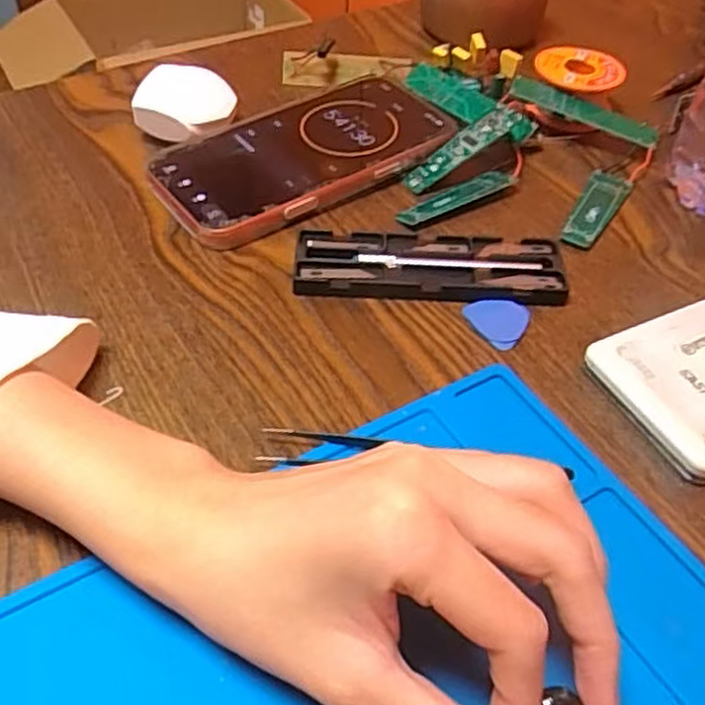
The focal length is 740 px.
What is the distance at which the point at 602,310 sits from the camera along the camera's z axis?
0.348 meters

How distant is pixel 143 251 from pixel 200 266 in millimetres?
30

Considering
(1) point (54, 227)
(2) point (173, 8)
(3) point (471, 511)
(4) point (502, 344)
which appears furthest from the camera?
(2) point (173, 8)

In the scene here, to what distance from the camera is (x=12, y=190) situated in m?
0.387

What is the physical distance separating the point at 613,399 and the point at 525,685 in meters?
0.154

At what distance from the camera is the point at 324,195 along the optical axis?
378 mm

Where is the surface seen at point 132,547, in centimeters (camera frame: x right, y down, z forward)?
(-6.5, 5.7, 21.5)

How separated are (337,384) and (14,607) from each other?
5.67 inches

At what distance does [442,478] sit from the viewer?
19.2cm

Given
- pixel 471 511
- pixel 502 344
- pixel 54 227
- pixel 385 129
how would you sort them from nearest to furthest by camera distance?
pixel 471 511
pixel 502 344
pixel 54 227
pixel 385 129

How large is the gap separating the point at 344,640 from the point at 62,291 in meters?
0.225

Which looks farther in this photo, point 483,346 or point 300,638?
point 483,346

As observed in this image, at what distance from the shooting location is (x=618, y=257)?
37.2 cm

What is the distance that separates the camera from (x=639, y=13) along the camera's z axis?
0.576 metres

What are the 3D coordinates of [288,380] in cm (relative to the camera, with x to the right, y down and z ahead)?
(-2.7, 1.2, 30.8)

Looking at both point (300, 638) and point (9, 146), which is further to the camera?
point (9, 146)

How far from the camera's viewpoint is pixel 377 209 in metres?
0.393

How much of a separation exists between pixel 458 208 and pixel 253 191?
107 mm

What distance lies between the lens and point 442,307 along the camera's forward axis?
340 mm

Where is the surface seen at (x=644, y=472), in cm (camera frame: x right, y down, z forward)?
(11.3, 4.6, 28.5)

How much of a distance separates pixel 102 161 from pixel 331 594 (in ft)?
1.024

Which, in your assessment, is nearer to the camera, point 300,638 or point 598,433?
point 300,638

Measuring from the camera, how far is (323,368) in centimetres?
31.4
